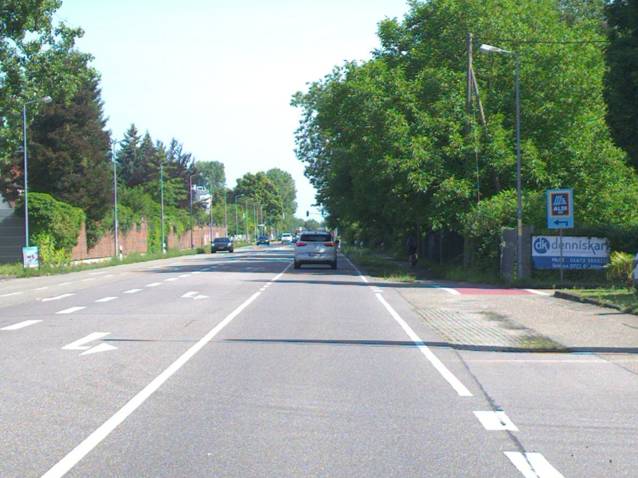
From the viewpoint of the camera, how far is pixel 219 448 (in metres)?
13.1

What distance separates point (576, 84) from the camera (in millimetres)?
72131

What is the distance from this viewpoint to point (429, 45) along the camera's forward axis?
74.4 metres

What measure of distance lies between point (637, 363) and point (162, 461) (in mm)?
10800

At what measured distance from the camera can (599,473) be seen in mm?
11827

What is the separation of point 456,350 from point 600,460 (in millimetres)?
11735

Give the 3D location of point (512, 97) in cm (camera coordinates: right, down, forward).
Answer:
(754, -548, 7321)

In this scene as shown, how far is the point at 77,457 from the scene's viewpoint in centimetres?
1246

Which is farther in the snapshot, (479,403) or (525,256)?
(525,256)

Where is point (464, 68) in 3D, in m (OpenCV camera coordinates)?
(5.65, -6.58, 72.71)

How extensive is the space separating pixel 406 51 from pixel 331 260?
9.56 m

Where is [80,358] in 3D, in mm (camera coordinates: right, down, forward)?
(-2731, 1366, 21712)

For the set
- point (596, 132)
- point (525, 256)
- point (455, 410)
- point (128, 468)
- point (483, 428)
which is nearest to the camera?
point (128, 468)

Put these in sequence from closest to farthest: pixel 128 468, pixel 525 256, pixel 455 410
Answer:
pixel 128 468
pixel 455 410
pixel 525 256

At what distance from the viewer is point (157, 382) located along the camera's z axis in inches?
733

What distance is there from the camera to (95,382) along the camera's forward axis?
18.6 meters

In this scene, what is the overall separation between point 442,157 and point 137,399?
53425 mm

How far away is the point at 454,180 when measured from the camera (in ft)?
231

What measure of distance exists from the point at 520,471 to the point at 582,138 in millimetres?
59462

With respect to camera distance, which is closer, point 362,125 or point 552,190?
point 552,190

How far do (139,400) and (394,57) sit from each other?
57.8 m

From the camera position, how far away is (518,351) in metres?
24.5

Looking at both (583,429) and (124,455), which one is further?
(583,429)
